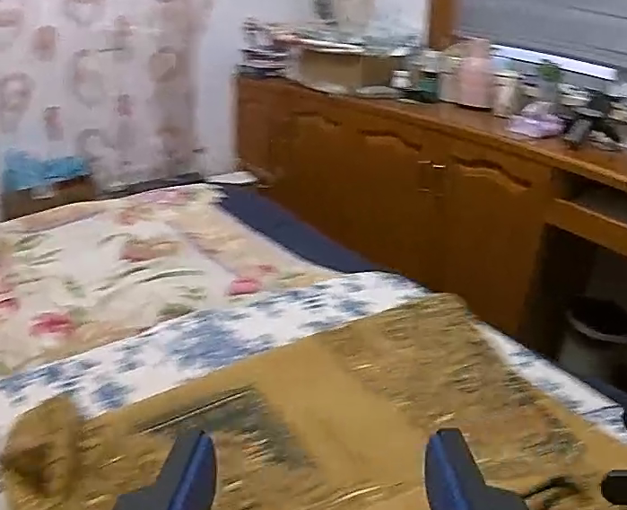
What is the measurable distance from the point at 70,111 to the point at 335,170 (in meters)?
1.035

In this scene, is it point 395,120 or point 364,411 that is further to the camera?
point 395,120

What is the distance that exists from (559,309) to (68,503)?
60.86 inches

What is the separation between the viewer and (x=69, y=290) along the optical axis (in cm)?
104.9

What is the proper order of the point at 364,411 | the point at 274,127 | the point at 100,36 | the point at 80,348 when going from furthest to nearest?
1. the point at 274,127
2. the point at 100,36
3. the point at 80,348
4. the point at 364,411

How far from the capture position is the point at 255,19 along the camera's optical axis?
227.0 cm

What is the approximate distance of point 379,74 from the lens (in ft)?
6.021

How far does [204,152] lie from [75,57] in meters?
0.709

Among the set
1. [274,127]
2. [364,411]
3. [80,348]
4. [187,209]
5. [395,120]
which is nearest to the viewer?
[364,411]

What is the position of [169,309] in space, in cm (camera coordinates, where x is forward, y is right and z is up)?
(99.9, -26.9, -9.9)

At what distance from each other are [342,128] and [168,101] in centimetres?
76.4

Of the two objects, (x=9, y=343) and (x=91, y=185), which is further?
(x=91, y=185)

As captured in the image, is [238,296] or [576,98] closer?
[238,296]

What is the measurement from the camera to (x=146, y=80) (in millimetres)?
2045

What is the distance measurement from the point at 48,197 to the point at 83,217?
19.55 inches

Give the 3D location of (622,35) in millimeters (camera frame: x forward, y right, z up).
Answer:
(1444, 967, 713)

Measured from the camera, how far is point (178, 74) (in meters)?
2.118

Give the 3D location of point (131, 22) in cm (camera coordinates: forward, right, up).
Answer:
(192.2, -70.2, 90.7)

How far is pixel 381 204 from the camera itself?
179.1 cm

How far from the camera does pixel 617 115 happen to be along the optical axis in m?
1.360

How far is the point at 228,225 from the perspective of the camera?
54.44 inches

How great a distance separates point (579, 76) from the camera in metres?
1.615

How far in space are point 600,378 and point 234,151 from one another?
70.15 inches
